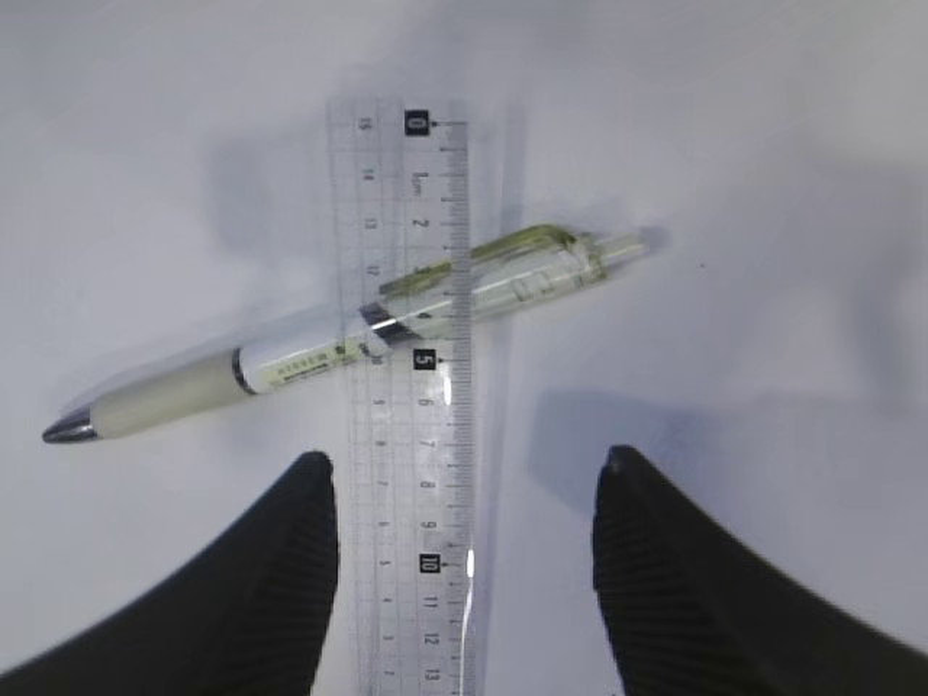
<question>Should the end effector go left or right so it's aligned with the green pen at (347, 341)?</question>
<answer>Left</answer>
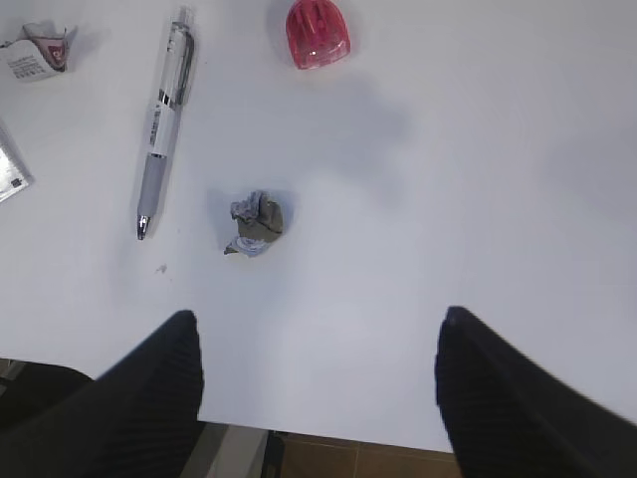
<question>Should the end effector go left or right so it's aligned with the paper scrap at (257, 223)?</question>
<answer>Left</answer>
